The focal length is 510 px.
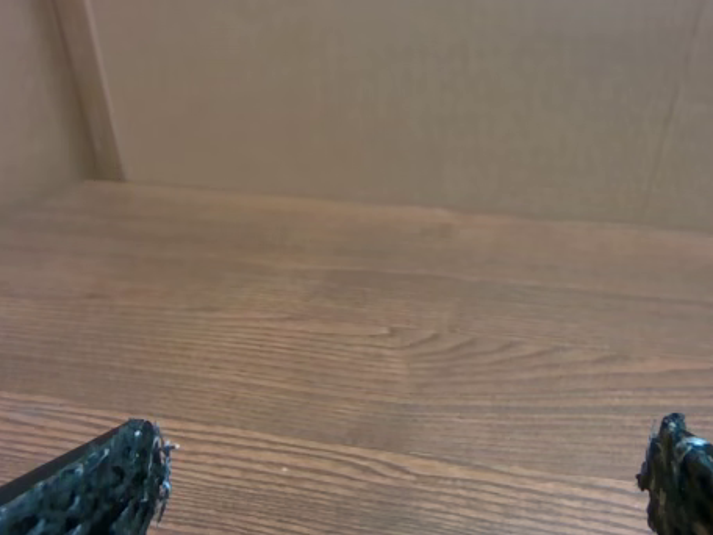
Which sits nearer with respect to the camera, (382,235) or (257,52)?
(382,235)

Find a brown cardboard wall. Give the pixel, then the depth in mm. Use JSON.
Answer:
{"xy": [455, 96], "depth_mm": 558}

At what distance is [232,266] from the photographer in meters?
0.509

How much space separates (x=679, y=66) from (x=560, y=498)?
45.3 centimetres

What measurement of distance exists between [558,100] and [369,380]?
376 mm

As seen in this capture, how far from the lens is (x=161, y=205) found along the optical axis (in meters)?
0.651

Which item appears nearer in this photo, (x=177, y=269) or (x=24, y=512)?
(x=24, y=512)

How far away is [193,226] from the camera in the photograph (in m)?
0.597

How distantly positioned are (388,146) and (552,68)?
0.201 m

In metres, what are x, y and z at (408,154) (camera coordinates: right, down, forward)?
(0.064, -0.135, 0.603)

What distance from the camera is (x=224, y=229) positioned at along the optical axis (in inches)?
23.07

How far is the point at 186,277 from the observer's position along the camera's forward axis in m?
0.494

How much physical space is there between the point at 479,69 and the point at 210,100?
32.5 centimetres

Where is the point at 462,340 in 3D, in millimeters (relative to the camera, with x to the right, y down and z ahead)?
(83, 57, 393)

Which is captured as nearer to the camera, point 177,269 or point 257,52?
point 177,269

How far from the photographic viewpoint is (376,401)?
0.341 metres

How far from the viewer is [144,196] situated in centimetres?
67.9

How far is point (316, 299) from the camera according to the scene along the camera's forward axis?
0.452 m
